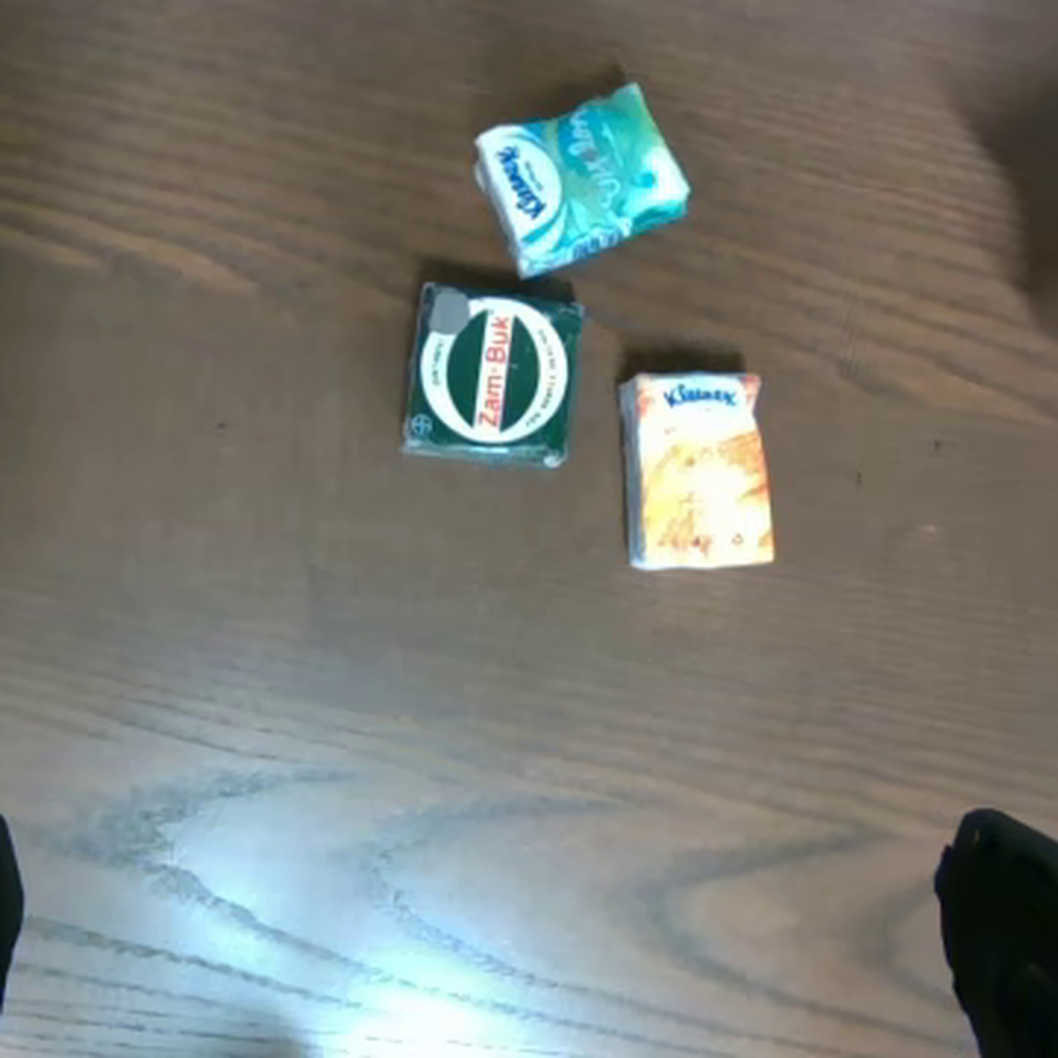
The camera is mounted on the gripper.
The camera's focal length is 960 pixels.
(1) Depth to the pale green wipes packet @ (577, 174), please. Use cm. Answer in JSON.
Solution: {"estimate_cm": 35.7}
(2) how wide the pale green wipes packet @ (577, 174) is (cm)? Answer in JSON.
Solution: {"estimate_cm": 6.9}
